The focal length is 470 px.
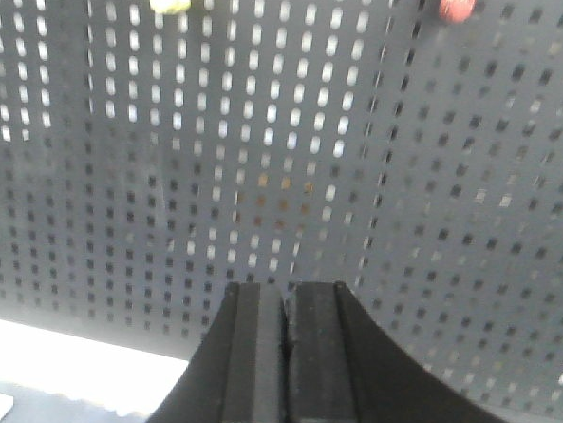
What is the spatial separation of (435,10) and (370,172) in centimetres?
10.4

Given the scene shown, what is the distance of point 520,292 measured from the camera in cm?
32.9

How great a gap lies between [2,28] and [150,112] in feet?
0.374

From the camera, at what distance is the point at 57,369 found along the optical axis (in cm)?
40.4

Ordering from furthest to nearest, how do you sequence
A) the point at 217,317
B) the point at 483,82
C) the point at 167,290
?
the point at 167,290, the point at 483,82, the point at 217,317

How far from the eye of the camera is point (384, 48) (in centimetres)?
28.0

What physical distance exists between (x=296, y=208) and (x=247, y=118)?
0.072 meters

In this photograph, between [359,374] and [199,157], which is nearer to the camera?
[359,374]

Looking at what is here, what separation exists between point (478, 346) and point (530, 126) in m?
0.165

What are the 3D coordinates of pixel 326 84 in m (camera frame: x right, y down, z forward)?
(0.028, -0.080, 0.294)

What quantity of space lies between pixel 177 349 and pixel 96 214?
13.1 cm

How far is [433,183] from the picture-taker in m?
0.308

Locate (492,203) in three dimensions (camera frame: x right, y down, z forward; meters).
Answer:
(0.137, -0.005, 0.307)

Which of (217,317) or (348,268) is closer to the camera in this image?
(217,317)

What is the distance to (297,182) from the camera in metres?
0.325

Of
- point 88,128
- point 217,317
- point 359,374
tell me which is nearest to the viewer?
point 359,374

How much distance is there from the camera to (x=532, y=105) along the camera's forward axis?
0.919 feet

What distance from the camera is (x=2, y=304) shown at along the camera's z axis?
0.412m

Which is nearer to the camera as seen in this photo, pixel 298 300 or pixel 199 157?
pixel 298 300

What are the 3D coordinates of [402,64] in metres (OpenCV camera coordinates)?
(0.073, -0.089, 0.282)

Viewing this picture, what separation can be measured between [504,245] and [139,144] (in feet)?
0.853

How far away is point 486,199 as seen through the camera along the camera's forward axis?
306 mm

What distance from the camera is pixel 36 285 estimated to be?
0.399 metres
